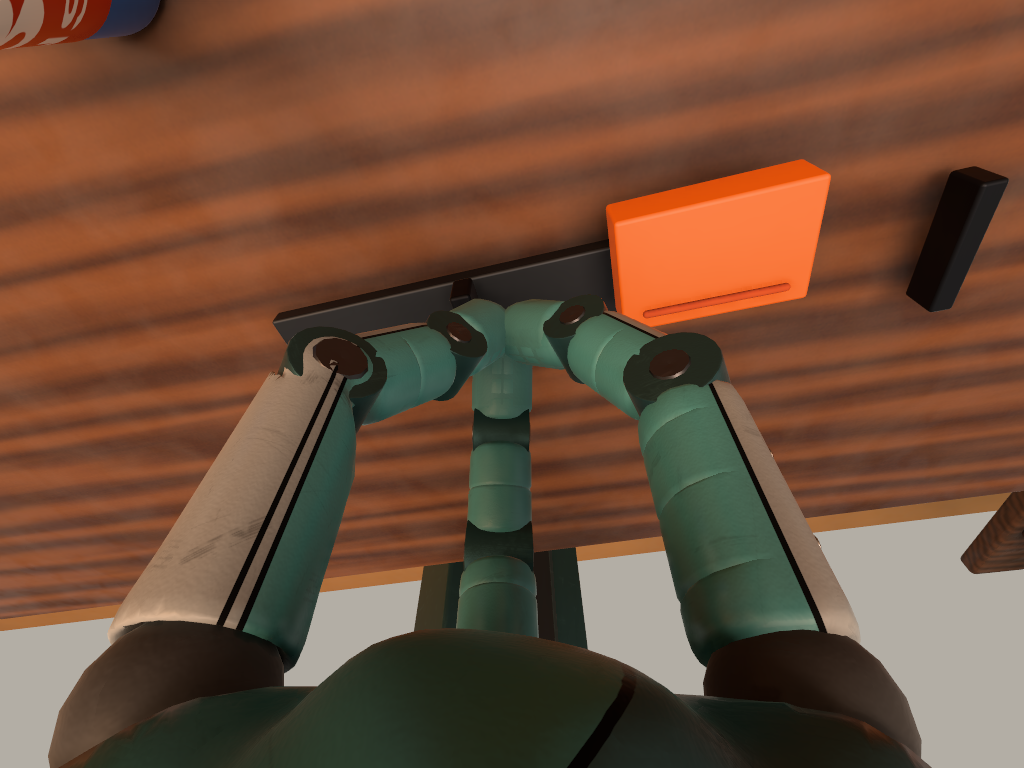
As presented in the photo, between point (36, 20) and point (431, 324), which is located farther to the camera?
point (36, 20)

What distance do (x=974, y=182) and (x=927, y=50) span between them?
6.4 cm

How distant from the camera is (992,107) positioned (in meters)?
0.217

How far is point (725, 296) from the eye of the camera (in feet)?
0.725

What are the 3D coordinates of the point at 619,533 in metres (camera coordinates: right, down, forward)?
(0.109, 0.152, 0.458)

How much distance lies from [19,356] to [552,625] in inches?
24.98

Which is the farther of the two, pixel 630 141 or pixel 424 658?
pixel 630 141

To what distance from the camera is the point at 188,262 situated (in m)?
0.267

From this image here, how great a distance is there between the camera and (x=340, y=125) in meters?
0.221

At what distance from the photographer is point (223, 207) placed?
0.808 feet

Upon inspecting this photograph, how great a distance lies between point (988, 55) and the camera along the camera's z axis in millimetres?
204

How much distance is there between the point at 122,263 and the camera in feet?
0.876

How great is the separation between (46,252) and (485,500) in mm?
316

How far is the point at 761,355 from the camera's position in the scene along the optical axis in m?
0.313

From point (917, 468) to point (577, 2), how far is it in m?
0.449

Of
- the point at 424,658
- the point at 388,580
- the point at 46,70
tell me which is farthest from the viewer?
the point at 388,580

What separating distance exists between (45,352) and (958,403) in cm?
65.9

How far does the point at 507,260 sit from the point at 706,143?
0.118 m

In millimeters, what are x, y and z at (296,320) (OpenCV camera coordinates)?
(-133, -39, 279)

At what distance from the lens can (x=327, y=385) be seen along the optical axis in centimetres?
7.7

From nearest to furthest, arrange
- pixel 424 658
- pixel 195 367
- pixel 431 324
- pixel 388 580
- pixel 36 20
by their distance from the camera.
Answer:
pixel 424 658, pixel 431 324, pixel 36 20, pixel 195 367, pixel 388 580

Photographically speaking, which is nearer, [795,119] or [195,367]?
[795,119]

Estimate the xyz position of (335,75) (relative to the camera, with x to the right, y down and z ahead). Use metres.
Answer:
(-0.081, -0.142, 0.208)
